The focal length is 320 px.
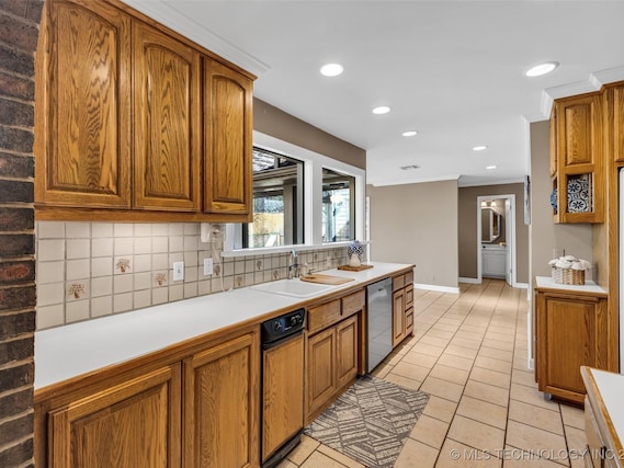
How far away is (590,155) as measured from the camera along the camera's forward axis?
2.48 m

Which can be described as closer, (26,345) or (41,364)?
(26,345)

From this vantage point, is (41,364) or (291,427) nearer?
(41,364)

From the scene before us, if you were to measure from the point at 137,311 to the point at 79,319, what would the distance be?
0.27 metres

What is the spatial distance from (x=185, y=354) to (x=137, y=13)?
1.54 meters

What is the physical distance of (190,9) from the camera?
1.51 m

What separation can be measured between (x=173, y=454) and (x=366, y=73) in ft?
7.83

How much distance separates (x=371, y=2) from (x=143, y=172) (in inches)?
52.7

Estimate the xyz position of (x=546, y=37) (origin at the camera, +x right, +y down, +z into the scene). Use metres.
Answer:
(1.31, -1.10, 1.82)

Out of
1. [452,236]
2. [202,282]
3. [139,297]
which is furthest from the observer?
[452,236]

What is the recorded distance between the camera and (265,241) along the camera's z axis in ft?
9.30

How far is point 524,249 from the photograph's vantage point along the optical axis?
22.9 feet

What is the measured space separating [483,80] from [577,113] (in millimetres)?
865

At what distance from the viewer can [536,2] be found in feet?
5.01

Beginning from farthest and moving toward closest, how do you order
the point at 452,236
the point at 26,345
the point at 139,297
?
the point at 452,236 > the point at 139,297 > the point at 26,345

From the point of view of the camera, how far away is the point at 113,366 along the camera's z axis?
1049mm

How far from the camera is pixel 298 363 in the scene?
192 cm

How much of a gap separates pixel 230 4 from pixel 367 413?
266cm

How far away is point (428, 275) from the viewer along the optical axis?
266 inches

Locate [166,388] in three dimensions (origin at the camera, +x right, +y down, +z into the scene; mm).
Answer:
(-573, 606, 1211)

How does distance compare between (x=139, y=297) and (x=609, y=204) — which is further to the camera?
(x=609, y=204)

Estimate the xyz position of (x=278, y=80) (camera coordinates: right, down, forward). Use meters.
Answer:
(-0.25, -1.11, 2.27)

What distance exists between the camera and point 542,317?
2.48 m
